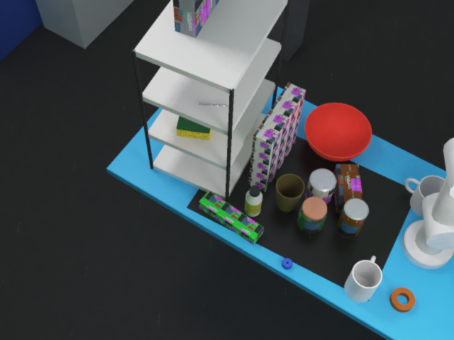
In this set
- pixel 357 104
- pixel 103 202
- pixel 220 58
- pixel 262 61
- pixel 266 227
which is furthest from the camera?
pixel 357 104

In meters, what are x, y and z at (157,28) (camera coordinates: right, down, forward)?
(-0.161, -0.327, 1.435)

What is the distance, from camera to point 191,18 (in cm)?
137.3

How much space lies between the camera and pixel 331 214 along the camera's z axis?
1.777m

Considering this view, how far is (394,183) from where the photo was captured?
1.835 m

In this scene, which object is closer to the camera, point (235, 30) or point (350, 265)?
point (235, 30)

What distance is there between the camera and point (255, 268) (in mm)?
2564

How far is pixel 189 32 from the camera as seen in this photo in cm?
141.6

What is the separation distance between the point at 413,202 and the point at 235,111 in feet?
2.020

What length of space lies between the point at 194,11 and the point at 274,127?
1.308 ft

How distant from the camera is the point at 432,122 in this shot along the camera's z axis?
296.1cm

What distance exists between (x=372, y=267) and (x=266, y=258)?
286mm

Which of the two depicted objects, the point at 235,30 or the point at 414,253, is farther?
the point at 414,253

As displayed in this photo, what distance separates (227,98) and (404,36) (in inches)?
78.71

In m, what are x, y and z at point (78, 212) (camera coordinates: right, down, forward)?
(-0.640, 0.185, 2.676)

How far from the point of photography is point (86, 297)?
2.485m

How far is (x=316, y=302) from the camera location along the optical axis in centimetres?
249.5
